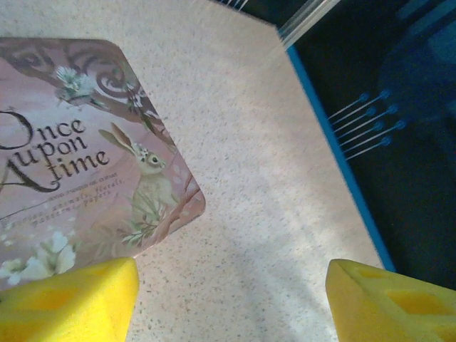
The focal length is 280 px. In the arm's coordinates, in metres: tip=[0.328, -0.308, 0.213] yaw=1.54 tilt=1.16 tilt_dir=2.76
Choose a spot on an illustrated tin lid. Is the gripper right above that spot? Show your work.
Illustrated tin lid: pixel (71, 142)
Spot straight below the gripper: (80, 312)
Offset right in the image ≈ -0.054 m
Offset up in the image ≈ 0.096 m
Image right, in the arm's axes = (cos(yaw), sin(yaw)) = (cos(1.54), sin(1.54)) = (0.031, 1.000)
Image up, in the arm's axes = (-sin(yaw), cos(yaw)) = (-1.000, 0.031)
Move = offset right · image right + offset up · image up = -0.054 · (0.031, 1.000) + 0.096 · (-1.000, 0.031) = (-0.098, -0.051) m
Goal = tip + move = (0.328, -0.308) + (-0.098, -0.051) = (0.230, -0.359) m
Distance to move = √((-0.098)² + (-0.051)²) = 0.110 m
Lined up (within 0.02 m)? 0.110 ≥ 0.02, so no
